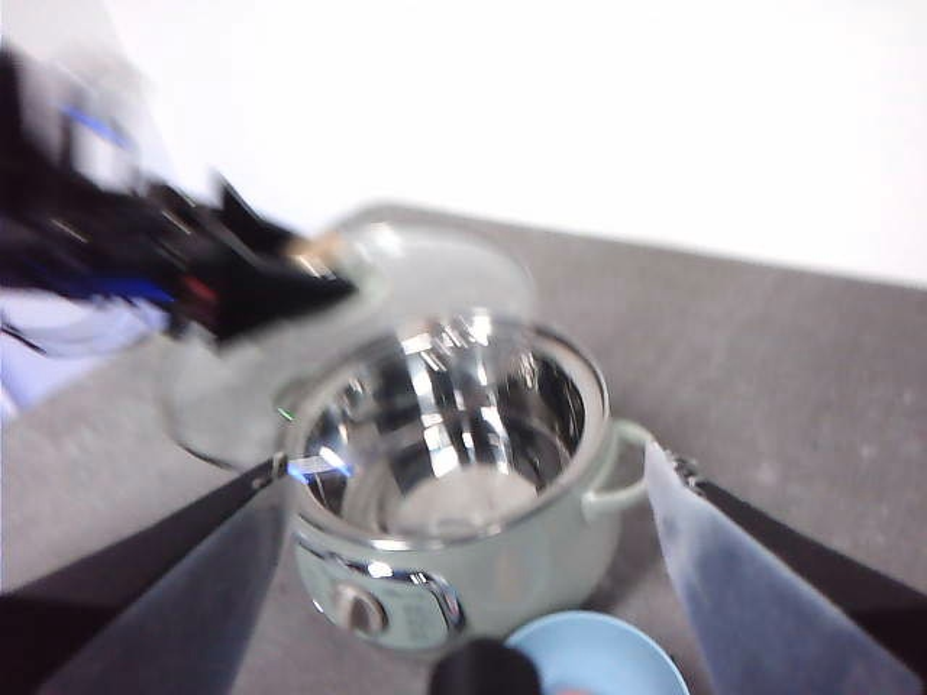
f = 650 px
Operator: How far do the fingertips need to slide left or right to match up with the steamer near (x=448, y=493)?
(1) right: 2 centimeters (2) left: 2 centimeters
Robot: 2
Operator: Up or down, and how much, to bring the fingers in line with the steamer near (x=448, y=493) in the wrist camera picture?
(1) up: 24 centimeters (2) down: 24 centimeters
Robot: 2
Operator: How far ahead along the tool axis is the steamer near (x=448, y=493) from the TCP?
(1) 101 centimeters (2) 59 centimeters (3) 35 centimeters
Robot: 3
